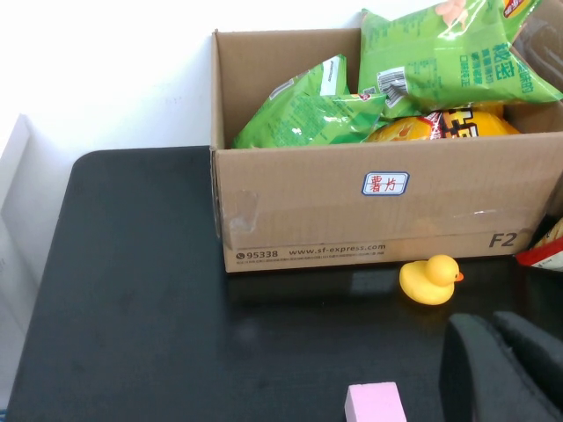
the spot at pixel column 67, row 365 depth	0.45 m
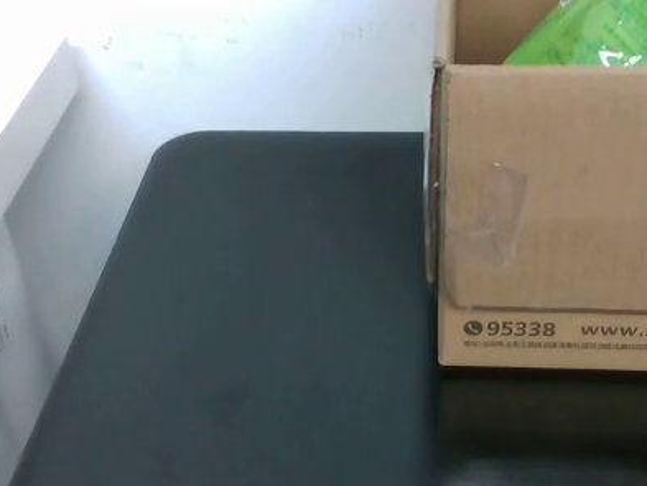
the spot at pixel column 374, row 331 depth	0.47 m
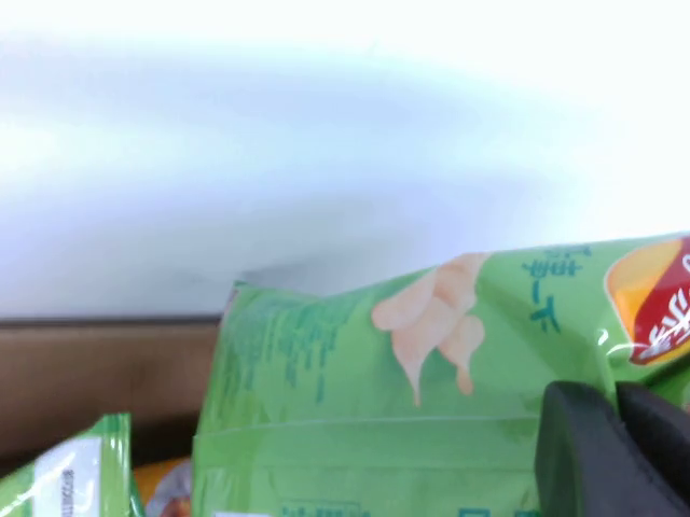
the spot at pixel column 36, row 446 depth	0.31 m
